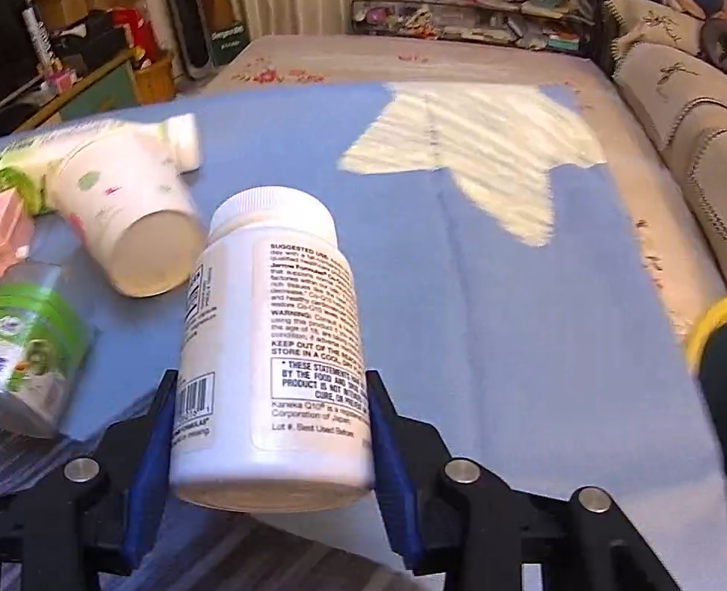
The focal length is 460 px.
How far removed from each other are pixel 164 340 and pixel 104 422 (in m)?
0.05

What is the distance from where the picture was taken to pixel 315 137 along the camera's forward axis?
12.62 inches

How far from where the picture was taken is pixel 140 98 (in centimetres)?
192.2

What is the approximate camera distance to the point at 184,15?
1.94 m

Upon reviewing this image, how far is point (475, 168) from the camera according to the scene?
301mm

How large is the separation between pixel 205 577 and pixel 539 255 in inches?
9.08

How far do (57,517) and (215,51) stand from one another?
8.934 ft

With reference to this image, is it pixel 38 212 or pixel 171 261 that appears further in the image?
pixel 38 212

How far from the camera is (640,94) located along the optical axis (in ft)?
4.59

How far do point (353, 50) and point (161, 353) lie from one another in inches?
84.74

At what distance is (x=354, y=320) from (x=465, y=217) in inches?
6.85

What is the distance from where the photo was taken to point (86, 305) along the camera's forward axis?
0.23 metres

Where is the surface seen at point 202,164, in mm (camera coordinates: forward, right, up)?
(314, -116, 97)

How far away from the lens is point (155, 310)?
0.23 metres

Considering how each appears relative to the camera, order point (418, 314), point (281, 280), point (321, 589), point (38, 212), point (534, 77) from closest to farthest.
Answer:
1. point (281, 280)
2. point (321, 589)
3. point (418, 314)
4. point (38, 212)
5. point (534, 77)

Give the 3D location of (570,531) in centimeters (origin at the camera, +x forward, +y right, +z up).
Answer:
(6.9, 3.9, -4.2)

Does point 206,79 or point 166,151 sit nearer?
point 166,151

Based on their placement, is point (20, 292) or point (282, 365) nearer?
point (282, 365)

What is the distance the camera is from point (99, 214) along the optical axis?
19.9 centimetres

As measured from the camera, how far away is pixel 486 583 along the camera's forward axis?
0.06m

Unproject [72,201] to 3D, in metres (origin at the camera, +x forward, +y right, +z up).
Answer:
(0.209, -0.155, 0.051)

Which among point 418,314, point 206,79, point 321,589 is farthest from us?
point 206,79

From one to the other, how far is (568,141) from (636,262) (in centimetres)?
12.0
